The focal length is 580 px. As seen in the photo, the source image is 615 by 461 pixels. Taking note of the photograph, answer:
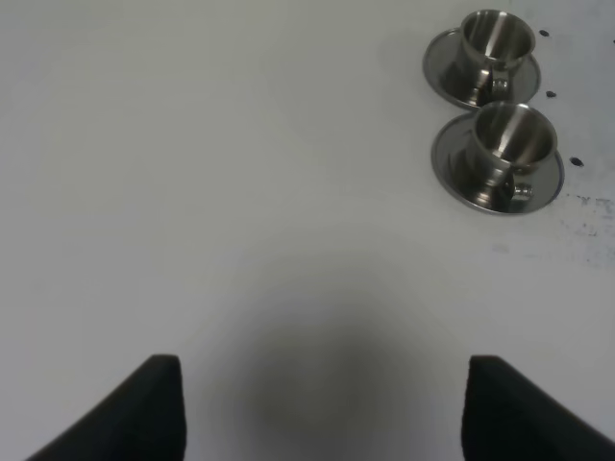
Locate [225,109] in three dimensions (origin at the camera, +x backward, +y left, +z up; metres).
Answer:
(-0.509, 0.076, 0.109)

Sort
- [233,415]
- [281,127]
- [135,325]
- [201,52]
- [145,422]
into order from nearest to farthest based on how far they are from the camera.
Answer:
[145,422] → [233,415] → [135,325] → [281,127] → [201,52]

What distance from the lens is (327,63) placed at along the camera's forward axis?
0.552 meters

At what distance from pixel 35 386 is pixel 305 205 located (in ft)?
0.734

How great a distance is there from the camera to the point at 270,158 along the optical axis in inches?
18.96

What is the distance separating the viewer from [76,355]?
37.5 centimetres

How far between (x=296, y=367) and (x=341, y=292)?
0.065 meters

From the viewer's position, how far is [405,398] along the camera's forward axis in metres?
0.377

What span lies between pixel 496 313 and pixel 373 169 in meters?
0.152

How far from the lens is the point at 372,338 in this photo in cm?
39.9

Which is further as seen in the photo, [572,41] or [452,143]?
[572,41]

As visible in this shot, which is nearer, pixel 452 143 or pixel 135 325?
pixel 135 325

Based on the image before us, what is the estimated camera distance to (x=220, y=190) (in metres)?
0.459

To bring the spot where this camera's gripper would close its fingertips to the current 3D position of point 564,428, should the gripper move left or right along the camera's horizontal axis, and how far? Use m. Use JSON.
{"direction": "right", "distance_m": 0.035}

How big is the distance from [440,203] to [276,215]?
13.3 centimetres

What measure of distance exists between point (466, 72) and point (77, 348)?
1.266 ft

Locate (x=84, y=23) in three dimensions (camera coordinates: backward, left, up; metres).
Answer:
(-0.556, 0.216, 0.199)

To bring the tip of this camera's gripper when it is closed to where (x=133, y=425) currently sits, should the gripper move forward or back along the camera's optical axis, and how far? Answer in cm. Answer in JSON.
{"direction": "back", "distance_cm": 3.1}

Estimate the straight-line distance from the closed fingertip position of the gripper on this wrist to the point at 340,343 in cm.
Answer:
27.5

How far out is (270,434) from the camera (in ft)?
1.171

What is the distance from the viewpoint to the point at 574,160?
504 mm

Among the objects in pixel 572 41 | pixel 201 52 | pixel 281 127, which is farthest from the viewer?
pixel 572 41

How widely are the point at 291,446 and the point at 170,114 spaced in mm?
293

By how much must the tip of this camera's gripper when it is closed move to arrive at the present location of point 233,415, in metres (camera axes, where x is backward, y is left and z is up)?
(-0.238, 0.052, -0.082)

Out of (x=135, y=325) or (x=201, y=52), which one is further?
(x=201, y=52)

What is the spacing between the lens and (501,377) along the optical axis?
0.105m

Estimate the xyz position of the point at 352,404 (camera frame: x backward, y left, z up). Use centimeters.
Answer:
(-37.1, -2.5, -10.8)
